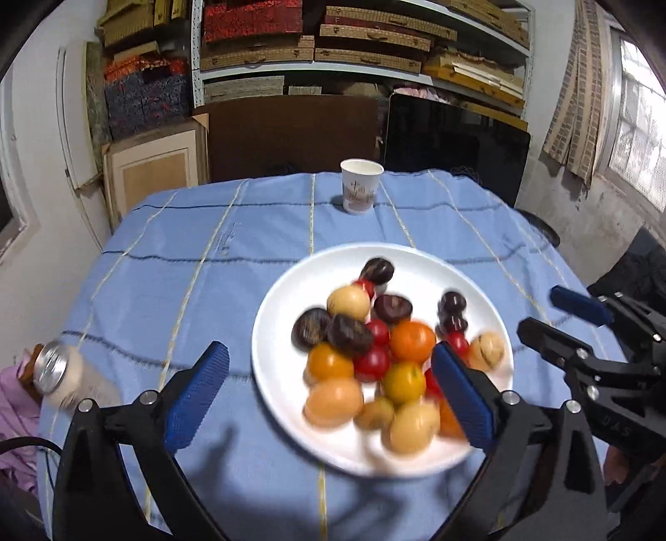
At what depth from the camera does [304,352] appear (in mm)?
231

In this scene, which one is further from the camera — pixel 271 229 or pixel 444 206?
pixel 444 206

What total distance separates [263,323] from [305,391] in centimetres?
7.1

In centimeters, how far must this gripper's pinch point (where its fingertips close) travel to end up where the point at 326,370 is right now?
7.0

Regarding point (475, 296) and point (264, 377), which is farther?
point (475, 296)

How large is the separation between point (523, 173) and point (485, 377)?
6.140 ft

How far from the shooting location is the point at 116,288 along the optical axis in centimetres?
26.7

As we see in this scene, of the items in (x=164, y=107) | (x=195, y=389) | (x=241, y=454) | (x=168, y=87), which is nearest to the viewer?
(x=195, y=389)

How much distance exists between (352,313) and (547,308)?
0.301 m

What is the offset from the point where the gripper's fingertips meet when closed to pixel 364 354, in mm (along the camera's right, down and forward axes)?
(29, 31, 71)

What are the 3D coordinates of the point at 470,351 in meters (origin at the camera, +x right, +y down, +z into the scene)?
(0.135, 0.073, 0.210)

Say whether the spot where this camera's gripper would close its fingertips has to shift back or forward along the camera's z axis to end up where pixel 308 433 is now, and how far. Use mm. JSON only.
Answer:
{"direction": "forward", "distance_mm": 27}

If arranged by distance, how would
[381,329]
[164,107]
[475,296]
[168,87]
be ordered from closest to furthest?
[381,329]
[475,296]
[168,87]
[164,107]

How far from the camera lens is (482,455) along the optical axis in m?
0.159

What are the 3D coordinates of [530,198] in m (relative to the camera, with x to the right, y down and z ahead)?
(1.337, -0.507, 1.259)

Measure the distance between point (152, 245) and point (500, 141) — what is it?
5.407ft

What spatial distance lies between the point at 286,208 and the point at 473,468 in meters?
0.461

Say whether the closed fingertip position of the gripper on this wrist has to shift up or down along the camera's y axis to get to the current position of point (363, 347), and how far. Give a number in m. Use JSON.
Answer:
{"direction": "down", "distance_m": 0.022}

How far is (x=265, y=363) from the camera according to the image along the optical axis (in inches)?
7.72

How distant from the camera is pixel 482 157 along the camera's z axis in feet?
3.763

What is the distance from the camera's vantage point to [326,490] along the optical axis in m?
0.147

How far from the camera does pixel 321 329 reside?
0.227 meters

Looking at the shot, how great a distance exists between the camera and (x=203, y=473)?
0.469ft

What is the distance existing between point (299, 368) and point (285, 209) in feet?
0.990

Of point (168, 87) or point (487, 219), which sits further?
point (168, 87)

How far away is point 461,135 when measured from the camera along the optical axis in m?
1.061

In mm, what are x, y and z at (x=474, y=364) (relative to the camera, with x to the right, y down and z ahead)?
(139, 86, 205)
